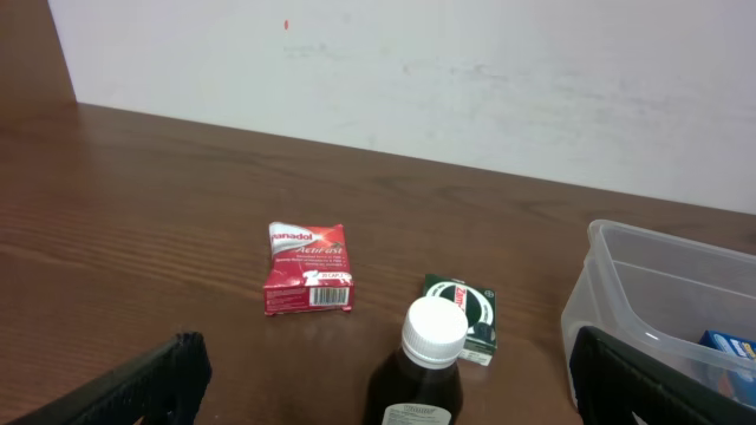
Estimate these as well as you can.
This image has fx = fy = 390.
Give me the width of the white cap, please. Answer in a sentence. From the image, the width of the white cap is estimated at 28mm.
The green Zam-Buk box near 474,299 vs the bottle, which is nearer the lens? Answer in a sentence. Between the bottle and the green Zam-Buk box near 474,299, the nearer to the camera turns out to be the bottle.
